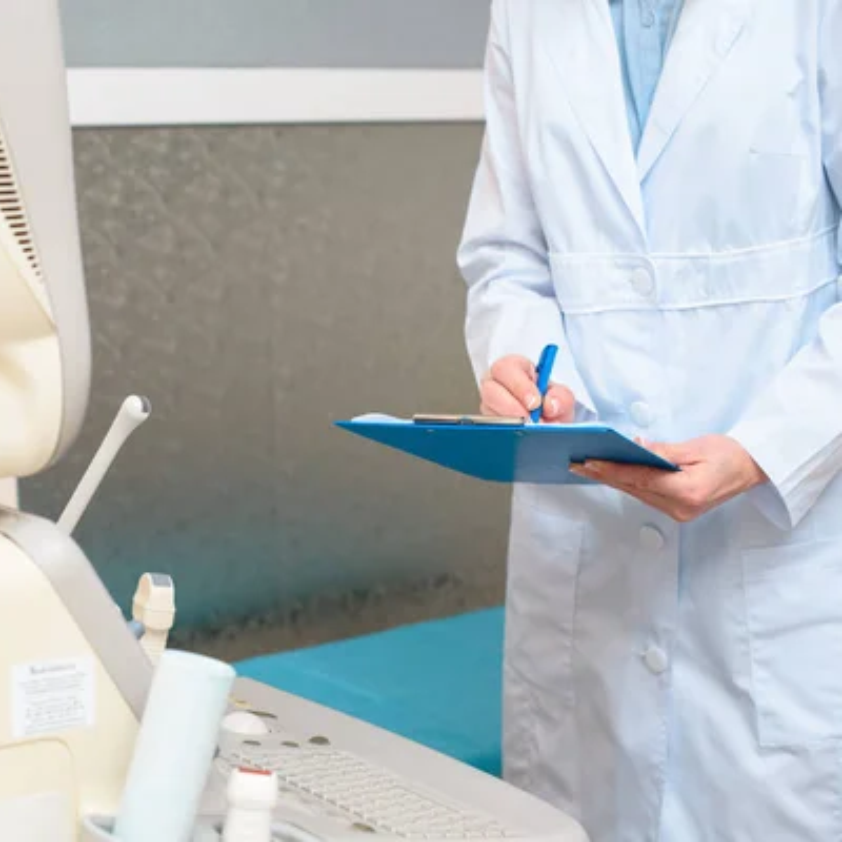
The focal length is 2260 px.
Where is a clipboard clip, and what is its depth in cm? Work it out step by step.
Pixel: (470, 419)
Opposite edges: (413, 419), (525, 422)
Span in the image = sqrt((525 - 413)^2 + (422 - 419)^2) = 112 px
True span: about 10.0 cm
Depth = focal length * true span / span in the image = 2260 * 10.0 / 112 = 201.8 cm
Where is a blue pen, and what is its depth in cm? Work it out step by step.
Pixel: (544, 377)
Opposite edges: (535, 422), (550, 346)
Span in the image = sqrt((550 - 535)^2 + (422 - 346)^2) = 77 px
True span: about 7.6 cm
Depth = focal length * true span / span in the image = 2260 * 7.6 / 77 = 223.1 cm
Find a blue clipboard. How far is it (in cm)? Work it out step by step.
Pixel: (506, 445)
Opposite edges: (337, 424), (674, 466)
Span in the image = sqrt((674 - 337)^2 + (466 - 424)^2) = 340 px
True span: about 30.8 cm
Depth = focal length * true span / span in the image = 2260 * 30.8 / 340 = 204.7 cm
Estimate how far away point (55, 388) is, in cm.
178.6
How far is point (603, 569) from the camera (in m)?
2.40
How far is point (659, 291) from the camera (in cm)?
229.6
